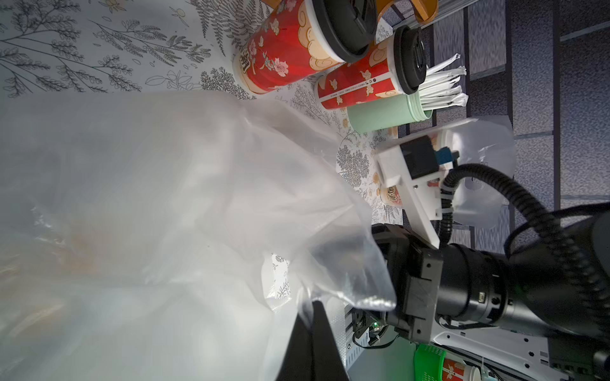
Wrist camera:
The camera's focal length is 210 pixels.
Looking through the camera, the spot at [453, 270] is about 18 cm away.
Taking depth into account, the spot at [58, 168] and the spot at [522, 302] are 38 cm apart.
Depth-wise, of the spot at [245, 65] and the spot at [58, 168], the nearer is the spot at [58, 168].
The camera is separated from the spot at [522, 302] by 16 cm.
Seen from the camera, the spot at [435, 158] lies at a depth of 17 cm.
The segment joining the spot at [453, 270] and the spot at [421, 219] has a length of 5 cm.
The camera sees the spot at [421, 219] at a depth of 17 cm.
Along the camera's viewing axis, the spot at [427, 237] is 18 cm out.
